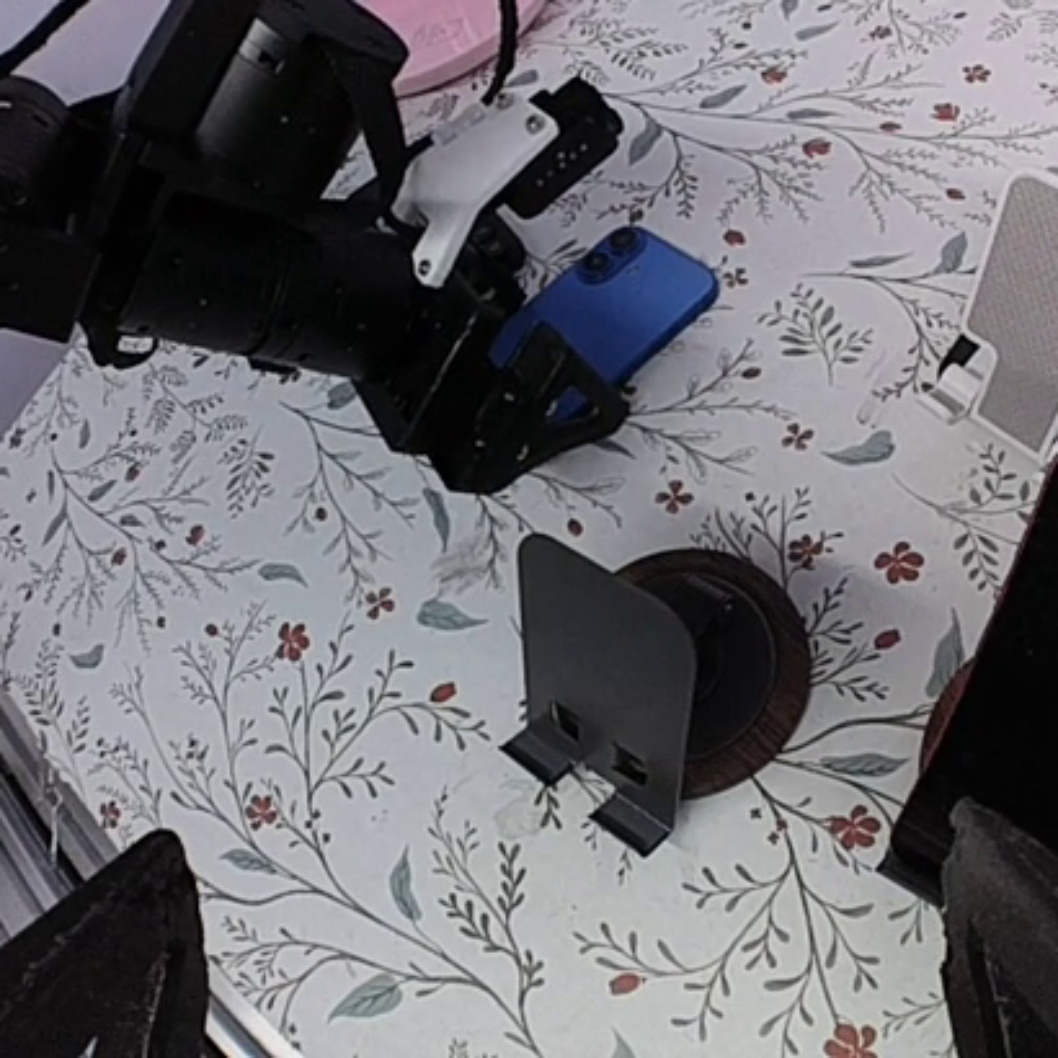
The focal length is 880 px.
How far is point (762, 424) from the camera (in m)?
0.351
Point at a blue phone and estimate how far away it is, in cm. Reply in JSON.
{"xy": [636, 290], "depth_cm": 40.0}
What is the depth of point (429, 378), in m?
0.308
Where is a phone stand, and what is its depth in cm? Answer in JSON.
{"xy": [664, 664], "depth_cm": 23.5}
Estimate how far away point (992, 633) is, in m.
0.196
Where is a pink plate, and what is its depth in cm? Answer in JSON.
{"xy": [439, 1], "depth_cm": 65.4}
